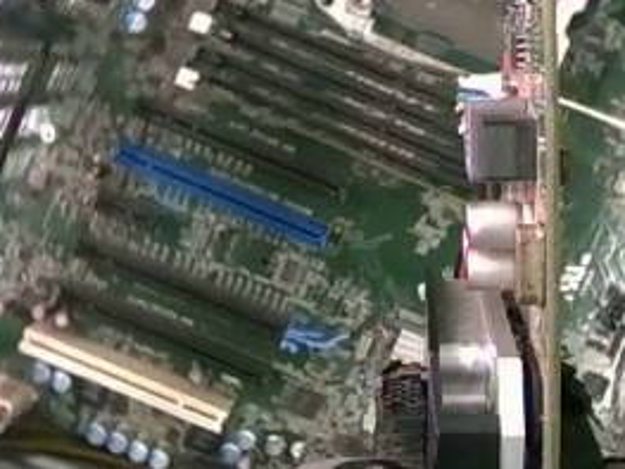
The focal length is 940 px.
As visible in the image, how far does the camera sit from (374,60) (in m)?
0.37

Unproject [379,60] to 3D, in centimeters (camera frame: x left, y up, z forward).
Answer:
(-2.6, 6.9, 36.6)

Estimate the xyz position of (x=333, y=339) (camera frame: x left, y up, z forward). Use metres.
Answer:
(-0.009, -0.040, 0.373)

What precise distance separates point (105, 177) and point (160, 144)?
26 millimetres

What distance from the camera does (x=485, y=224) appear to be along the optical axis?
0.446ft

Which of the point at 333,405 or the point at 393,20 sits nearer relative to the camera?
the point at 393,20

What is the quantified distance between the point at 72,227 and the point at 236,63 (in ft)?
0.31

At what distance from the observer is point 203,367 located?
39.4cm

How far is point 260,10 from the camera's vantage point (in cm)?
36.8

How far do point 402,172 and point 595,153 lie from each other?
7.7cm

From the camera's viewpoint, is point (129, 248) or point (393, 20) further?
point (129, 248)

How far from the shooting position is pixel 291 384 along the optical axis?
393 millimetres

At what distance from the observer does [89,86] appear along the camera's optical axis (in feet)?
1.26

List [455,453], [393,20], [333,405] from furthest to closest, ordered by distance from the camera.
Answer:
[333,405] > [393,20] > [455,453]

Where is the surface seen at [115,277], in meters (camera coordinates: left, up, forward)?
(0.078, -0.016, 0.395)

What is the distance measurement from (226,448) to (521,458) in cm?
29.3

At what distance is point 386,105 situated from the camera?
369 millimetres

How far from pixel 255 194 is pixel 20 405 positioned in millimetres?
124

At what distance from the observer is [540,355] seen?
120mm

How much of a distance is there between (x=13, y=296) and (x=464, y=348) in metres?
0.31

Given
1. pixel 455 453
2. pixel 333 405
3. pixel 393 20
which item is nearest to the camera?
pixel 455 453

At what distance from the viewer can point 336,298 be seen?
1.262ft
